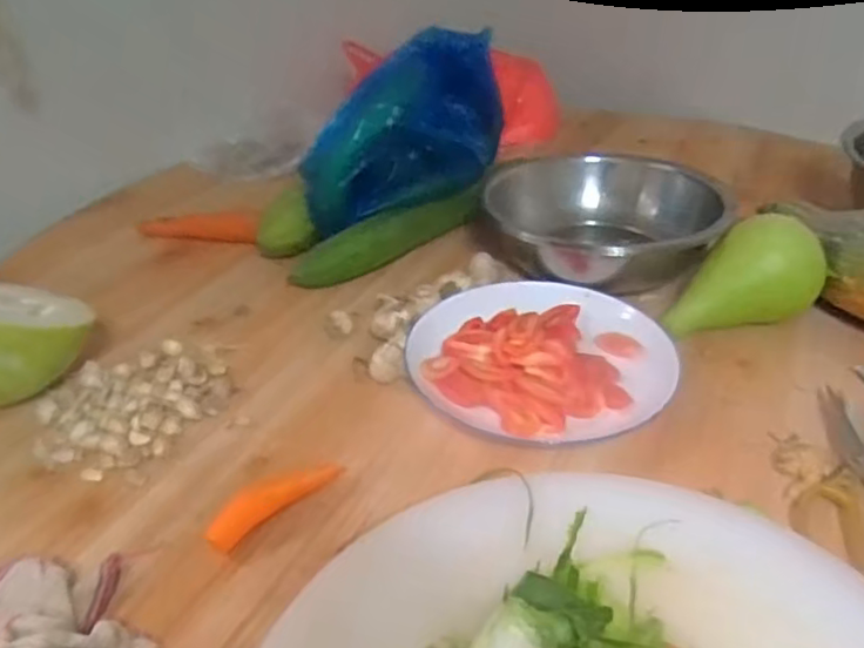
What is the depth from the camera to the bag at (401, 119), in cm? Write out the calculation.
Edges: (300, 163), (500, 98)
Actual span across the view: about 25.2 cm
Apparent span = sqrt((500 - 300)^2 + (163 - 98)^2) = 210 px
Focal length: about 740 px
Distance = focal length * actual span / apparent span = 740 * 25.2 / 210 = 88.8 cm
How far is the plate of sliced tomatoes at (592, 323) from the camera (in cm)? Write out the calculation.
Edges: (405, 343), (679, 381)
Actual span across the view: about 25.5 cm
Apparent span = sqrt((679 - 405)^2 + (381 - 343)^2) = 277 px
Distance = focal length * actual span / apparent span = 740 * 25.5 / 277 = 68.1 cm
